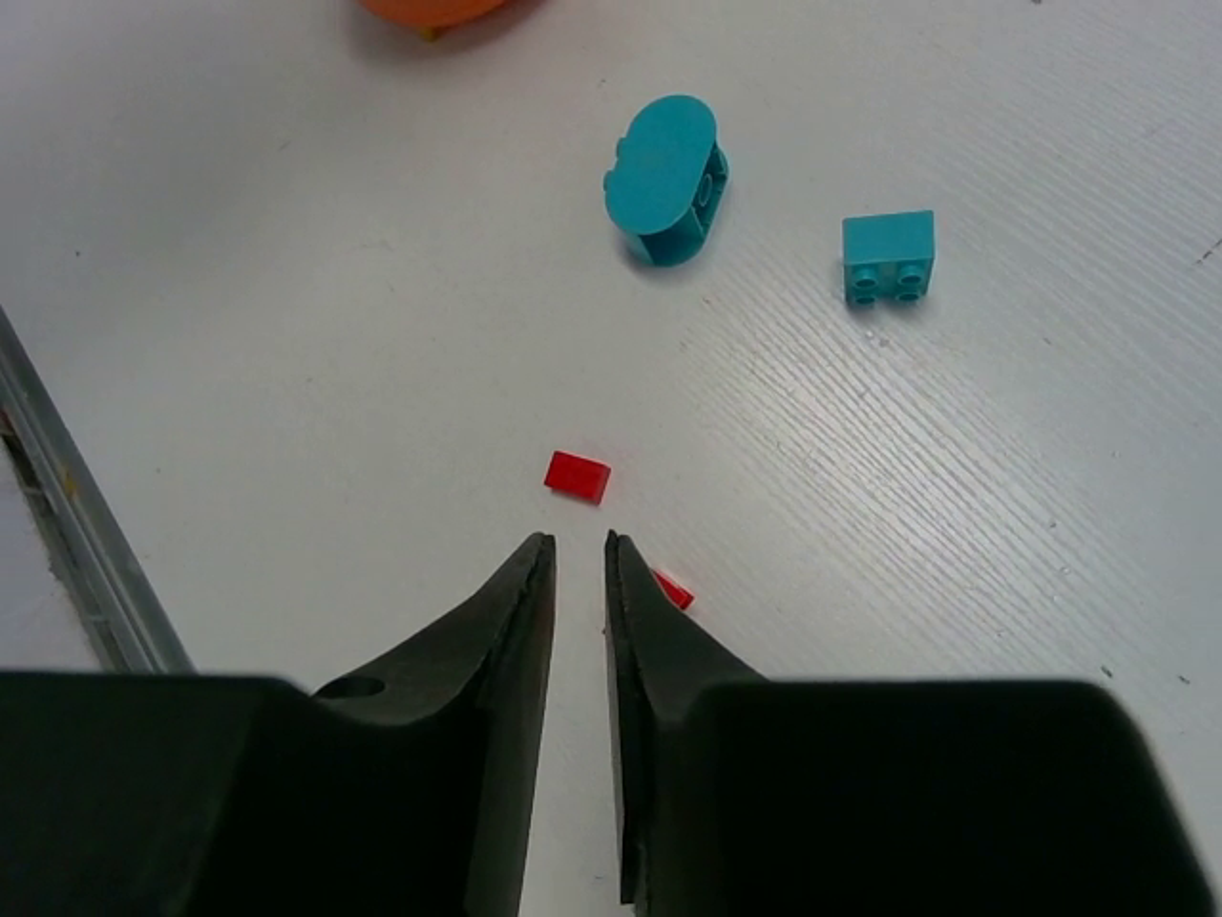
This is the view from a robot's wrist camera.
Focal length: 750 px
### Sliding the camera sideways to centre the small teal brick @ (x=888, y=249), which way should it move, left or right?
right

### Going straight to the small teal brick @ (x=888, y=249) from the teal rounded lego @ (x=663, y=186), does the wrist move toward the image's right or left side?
right

